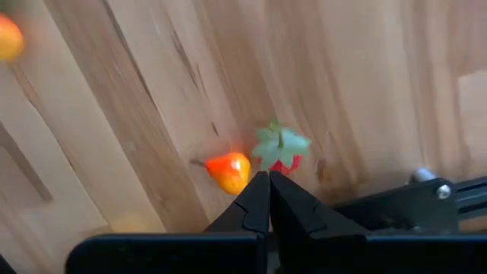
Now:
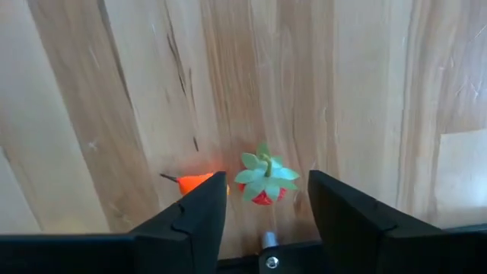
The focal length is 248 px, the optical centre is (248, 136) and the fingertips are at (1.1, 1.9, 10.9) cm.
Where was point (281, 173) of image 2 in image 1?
[293, 142]
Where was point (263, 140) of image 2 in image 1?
[273, 115]
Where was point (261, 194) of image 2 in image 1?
[276, 163]
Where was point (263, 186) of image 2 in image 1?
[277, 155]
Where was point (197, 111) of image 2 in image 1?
[211, 100]
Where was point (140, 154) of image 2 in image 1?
[171, 148]
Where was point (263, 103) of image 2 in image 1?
[267, 81]
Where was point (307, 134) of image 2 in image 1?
[314, 102]
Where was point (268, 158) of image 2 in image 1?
[280, 130]
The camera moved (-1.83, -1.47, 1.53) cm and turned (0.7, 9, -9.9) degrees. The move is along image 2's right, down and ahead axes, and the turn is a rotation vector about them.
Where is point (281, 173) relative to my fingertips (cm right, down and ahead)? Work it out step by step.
Same point in image 1: (293, 142)
Lens distortion: small
Without the rotation = (293, 142) rotated by (-0.7, -9, 9.9) degrees = (252, 149)
Shift in x = 252 - 281 = -29 px
Pixels from centre = 252 - 248 = 4 px
Depth = (focal length * move right - pixels from centre * move ahead) / shift = (248 * (-1.83) - 4 * 1.53) / (-29) = (-453.84 - 6.12) / (-29) = -459.96 / (-29) = 15.9 cm
Right of the camera = (x - centre x) * depth / focal length = (281 - 248) * 15.9 / 248 = 2.1 cm
Down from the camera = (y - centre y) * depth / focal length = (173 - 136) * 15.9 / 248 = 2.4 cm
Offset = (right, down, depth) - fingertips = (2.1, 2.4, 15.9) - (1.1, 1.9, 10.9) = (1.0, 0.5, 5.0) cm
Between the fingers? no
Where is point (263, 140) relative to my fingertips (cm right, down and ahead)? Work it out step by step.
Same point in image 1: (273, 115)
Lens distortion: small
Without the rotation = (273, 115) rotated by (-0.7, -9, 9.9) degrees = (237, 119)
Shift in x = 237 - 263 = -26 px
Pixels from centre = 237 - 248 = -11 px
Depth = (focal length * move right - pixels from centre * move ahead) / shift = (248 * (-1.83) - (-11) * 1.53) / (-26) = (-453.84 - (-16.83)) / (-26) = -437.01 / (-26) = 16.8 cm
Right of the camera = (x - centre x) * depth / focal length = (263 - 248) * 16.8 / 248 = 1.0 cm
Down from the camera = (y - centre y) * depth / focal length = (140 - 136) * 16.8 / 248 = 0.3 cm
Offset = (right, down, depth) - fingertips = (1.0, 0.3, 16.8) - (1.1, 1.9, 10.9) = (-0.1, -1.6, 5.9) cm
Between the fingers? no
